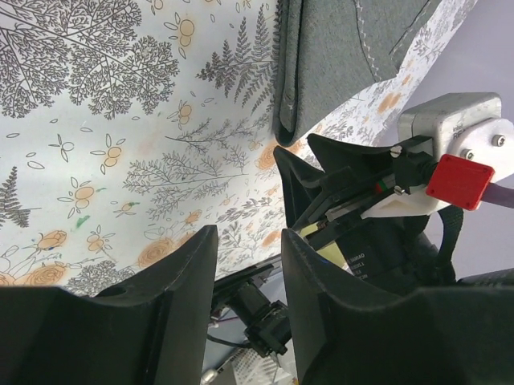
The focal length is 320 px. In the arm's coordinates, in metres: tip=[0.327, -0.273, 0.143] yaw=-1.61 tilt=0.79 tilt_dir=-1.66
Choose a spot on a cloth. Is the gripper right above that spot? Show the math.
Cloth: pixel (347, 46)
Where the gripper would land: (115, 116)
Gap right in the picture ≈ 0.246 m
Gap up in the picture ≈ -0.033 m (measured in the arm's xy plane; from this camera angle, the point appears above the landing spot)
Picture right, in the arm's axes = (cos(yaw), sin(yaw)) = (cos(-1.61), sin(-1.61)) = (-0.039, -0.999)
Picture up, in the arm's axes = (-sin(yaw), cos(yaw)) = (0.999, -0.039)
Move = gap right × picture right + gap up × picture up = 0.246 × (-0.039, -0.999) + (-0.033) × (0.999, -0.039) = (-0.043, -0.244) m
New position = tip + move = (0.327, -0.273) + (-0.043, -0.244) = (0.284, -0.517) m
Distance to move = √((-0.043)² + (-0.244)²) = 0.248 m
Lined up (within 0.02 m)? 0.248 ≥ 0.02, so no
